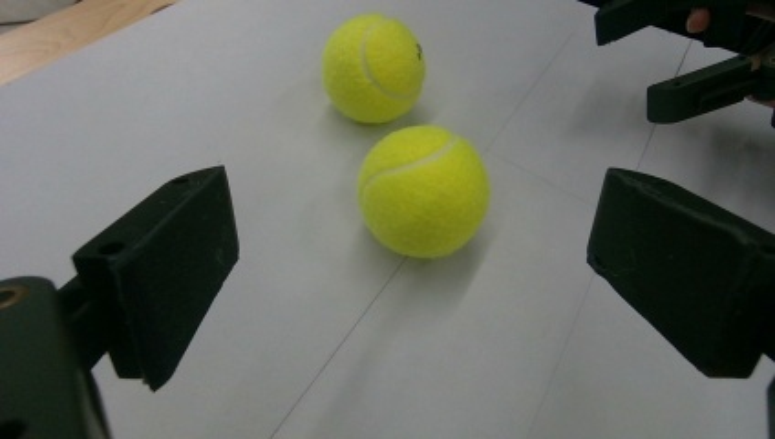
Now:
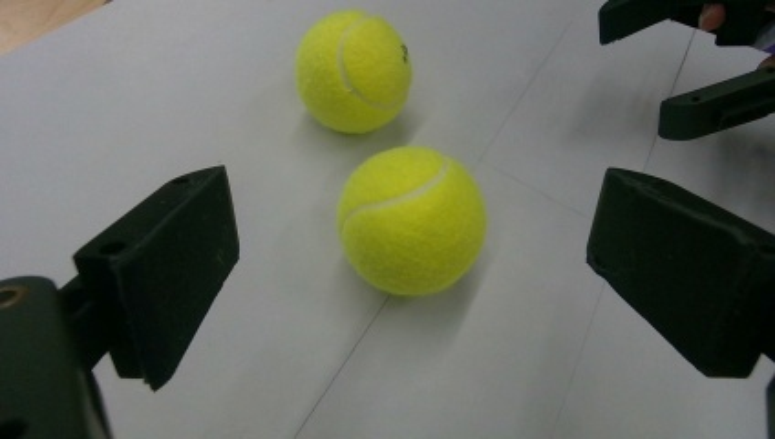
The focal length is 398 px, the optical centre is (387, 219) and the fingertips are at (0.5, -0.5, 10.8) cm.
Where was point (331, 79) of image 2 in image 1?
[354, 71]
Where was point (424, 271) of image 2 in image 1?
[434, 229]
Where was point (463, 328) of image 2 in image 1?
[469, 292]
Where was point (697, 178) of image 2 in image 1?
[690, 170]
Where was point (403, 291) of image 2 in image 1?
[414, 251]
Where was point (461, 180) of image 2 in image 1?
[467, 152]
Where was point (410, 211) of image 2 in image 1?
[422, 173]
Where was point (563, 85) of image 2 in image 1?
[565, 87]
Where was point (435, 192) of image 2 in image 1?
[444, 159]
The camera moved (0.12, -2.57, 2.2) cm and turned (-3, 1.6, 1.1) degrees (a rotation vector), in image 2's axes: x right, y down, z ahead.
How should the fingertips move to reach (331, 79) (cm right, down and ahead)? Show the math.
Match in image 1: (354, 71)
Lens distortion: small
With the camera's turn undone = (354, 71) rotated by (3, -1.6, -1.1) degrees = (339, 47)
Disparity in y = 47 - 79 = -32 px
Pixels from centre = 47 - 219 = -172 px
Depth = (focal length · move down - pixels from centre · move ahead) / disparity = (398 · (-2.57) - (-172) · 2.2) / (-32) = (-1022.86 - (-378.4)) / (-32) = -644.46 / (-32) = 20.1 cm
Right of the camera = (x - centre x) · depth / focal length = (331 - 387) · 20.1 / 398 = -2.8 cm
Down from the camera = (y - centre y) · depth / focal length = (79 - 219) · 20.1 / 398 = -7.1 cm
From the fingertips = (right, down, depth) - fingertips = (-2.8, -7.1, 20.1) - (0.5, -0.5, 10.8) = (-3.3, -6.6, 9.3) cm
Between the fingers? no
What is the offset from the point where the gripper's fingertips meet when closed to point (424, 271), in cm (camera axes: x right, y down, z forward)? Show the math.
Match in image 1: (434, 229)
Lens distortion: small
With the camera's turn undone = (434, 229) rotated by (3, -1.6, -1.1) degrees = (423, 207)
Disparity in y = 207 - 271 = -64 px
Pixels from centre = 207 - 219 = -12 px
Depth = (focal length · move down - pixels from centre · move ahead) / disparity = (398 · (-2.57) - (-12) · 2.2) / (-64) = (-1022.86 - (-26.4)) / (-64) = -996.46 / (-64) = 15.6 cm
Right of the camera = (x - centre x) · depth / focal length = (424 - 387) · 15.6 / 398 = 1.5 cm
Down from the camera = (y - centre y) · depth / focal length = (271 - 219) · 15.6 / 398 = 2.0 cm
From the fingertips = (right, down, depth) - fingertips = (1.5, 2.0, 15.6) - (0.5, -0.5, 10.8) = (1.0, 2.5, 4.8) cm
Between the fingers? no
